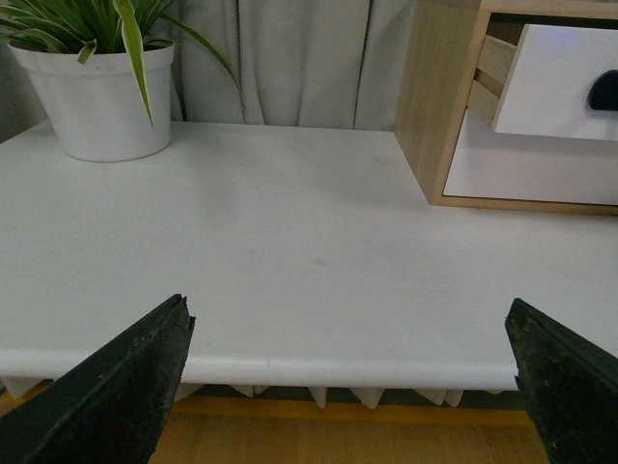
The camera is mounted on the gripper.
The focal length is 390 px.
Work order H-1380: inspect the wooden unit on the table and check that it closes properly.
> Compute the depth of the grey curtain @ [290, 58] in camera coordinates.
approx. 59.6 centimeters
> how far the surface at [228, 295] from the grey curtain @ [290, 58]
approx. 43.3 centimeters
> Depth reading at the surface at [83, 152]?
approx. 49.3 centimeters
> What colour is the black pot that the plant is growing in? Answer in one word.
White
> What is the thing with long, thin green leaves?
It is a leafy potted plant.
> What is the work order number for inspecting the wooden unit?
It is H-1380.
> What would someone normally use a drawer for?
A drawer is normally used for storing small items out of sight.
